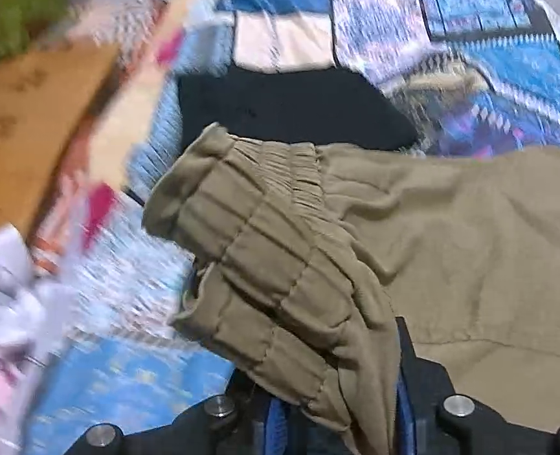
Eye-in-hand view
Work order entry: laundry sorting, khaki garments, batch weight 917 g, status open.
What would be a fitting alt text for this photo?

A gripper holds a khaki garment above a colorful patchwork cover.

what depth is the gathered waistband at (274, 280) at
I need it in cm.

8.8 cm.

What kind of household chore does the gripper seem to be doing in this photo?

Handling or folding laundry

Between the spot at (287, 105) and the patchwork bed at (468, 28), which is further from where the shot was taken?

The patchwork bed.

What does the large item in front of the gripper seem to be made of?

It seems to be made of woven fabric, possibly cotton.

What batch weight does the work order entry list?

917 g

